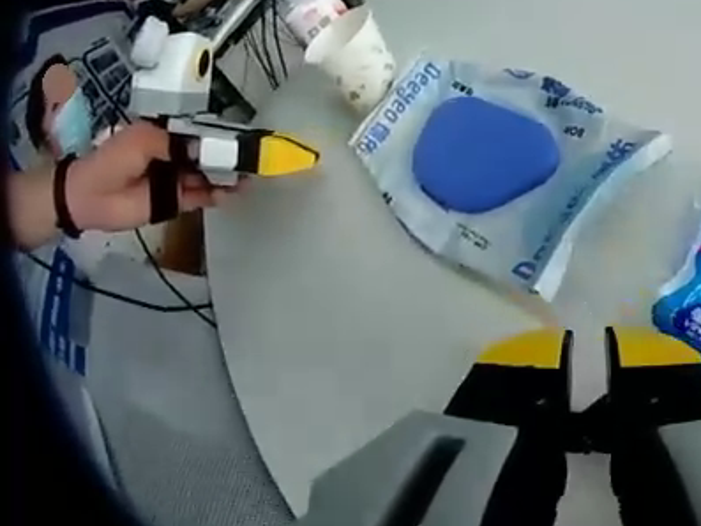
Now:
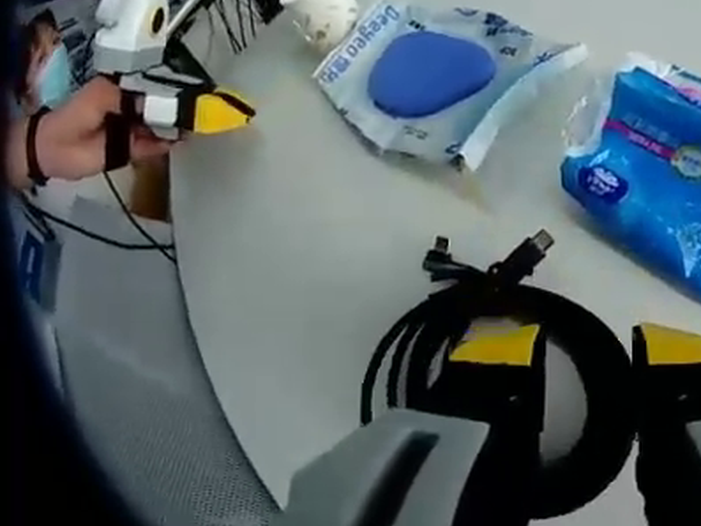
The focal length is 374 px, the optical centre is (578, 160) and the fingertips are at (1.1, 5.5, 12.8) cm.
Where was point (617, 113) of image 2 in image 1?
out of view
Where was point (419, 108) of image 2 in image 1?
[474, 203]
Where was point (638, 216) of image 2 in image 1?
out of view
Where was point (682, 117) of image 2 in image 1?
out of view
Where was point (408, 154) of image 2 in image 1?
[468, 268]
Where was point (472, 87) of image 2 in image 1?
[535, 178]
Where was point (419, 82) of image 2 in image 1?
[471, 166]
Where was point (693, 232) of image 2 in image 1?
out of view
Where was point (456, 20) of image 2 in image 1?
[507, 83]
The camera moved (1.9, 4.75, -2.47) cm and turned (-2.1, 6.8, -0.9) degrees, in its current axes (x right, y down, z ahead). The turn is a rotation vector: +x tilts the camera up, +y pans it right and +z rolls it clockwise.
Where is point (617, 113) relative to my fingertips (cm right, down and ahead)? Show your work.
In image 1: out of view, so can't triangulate
Depth by eye ≈ 17.2 cm
Right of the camera = (x - centre x) · depth / focal length = (617 - 578) · 17.2 / 374 = 1.8 cm
Down from the camera = (y - centre y) · depth / focal length = (113 - 160) · 17.2 / 374 = -2.2 cm
Offset = (right, down, depth) - fingertips = (1.8, -2.2, 17.2) - (1.1, 5.5, 12.8) = (0.7, -7.7, 4.4) cm
Would closing now pinch that exact spot? no
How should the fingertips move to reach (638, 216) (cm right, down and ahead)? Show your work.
In image 1: out of view, so can't triangulate
Depth by eye ≈ 14.9 cm
Right of the camera = (x - centre x) · depth / focal length = (638 - 578) · 14.9 / 374 = 2.4 cm
Down from the camera = (y - centre y) · depth / focal length = (216 - 160) · 14.9 / 374 = 2.2 cm
Offset = (right, down, depth) - fingertips = (2.4, 2.2, 14.9) - (1.1, 5.5, 12.8) = (1.3, -3.3, 2.1) cm
Would closing now pinch that exact spot? no
